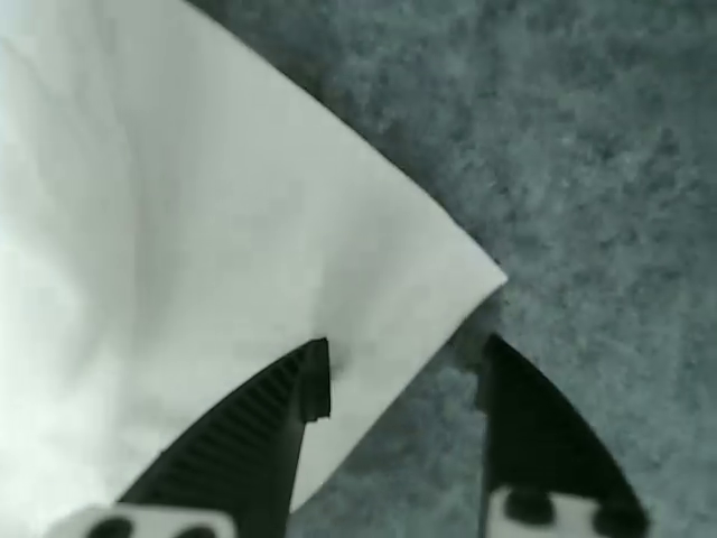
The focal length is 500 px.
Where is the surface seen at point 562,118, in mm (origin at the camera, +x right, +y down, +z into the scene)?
(44, -32, 109)

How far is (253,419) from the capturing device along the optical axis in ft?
0.329

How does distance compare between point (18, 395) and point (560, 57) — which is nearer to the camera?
point (560, 57)

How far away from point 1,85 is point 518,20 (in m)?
0.117

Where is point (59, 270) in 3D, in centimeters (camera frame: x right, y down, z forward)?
(-7.4, 0.0, 12.6)

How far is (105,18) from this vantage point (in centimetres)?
11.2

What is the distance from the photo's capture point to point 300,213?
11.8cm

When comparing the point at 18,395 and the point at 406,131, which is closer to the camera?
the point at 406,131

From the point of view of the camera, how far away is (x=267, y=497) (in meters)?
0.089

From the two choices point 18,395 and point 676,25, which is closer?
point 676,25

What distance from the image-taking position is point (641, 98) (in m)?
0.107

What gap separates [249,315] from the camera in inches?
4.91

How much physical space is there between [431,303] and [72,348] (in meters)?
0.092

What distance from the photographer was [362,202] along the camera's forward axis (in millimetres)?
116

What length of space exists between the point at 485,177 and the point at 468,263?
2.0 cm

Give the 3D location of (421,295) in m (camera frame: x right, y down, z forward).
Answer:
(0.015, 0.006, 0.120)

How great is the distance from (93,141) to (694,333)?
146mm

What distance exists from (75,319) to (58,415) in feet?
0.093

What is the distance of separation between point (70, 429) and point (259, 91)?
10.2 centimetres

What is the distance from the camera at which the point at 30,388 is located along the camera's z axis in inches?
5.29

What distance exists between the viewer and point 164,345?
128 mm
